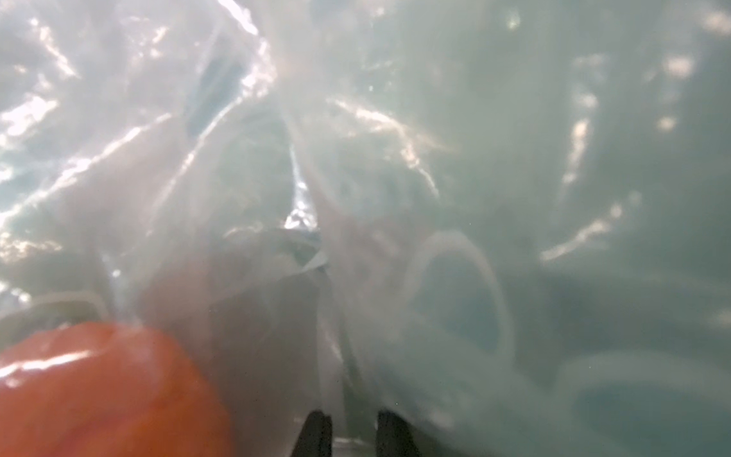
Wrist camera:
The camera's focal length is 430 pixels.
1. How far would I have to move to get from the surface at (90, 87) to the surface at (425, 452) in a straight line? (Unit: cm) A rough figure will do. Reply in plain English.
Taking depth into account, the surface at (90, 87) and the surface at (425, 452) are 10cm apart.
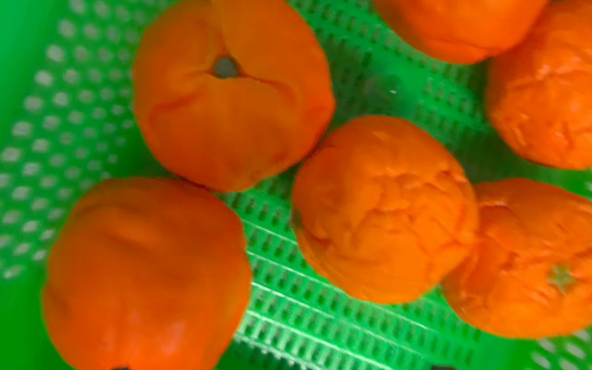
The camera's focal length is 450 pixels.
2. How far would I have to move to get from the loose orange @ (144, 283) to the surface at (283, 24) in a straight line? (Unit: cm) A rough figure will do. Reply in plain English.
Taking depth into account, the loose orange @ (144, 283) and the surface at (283, 24) are 9cm apart.
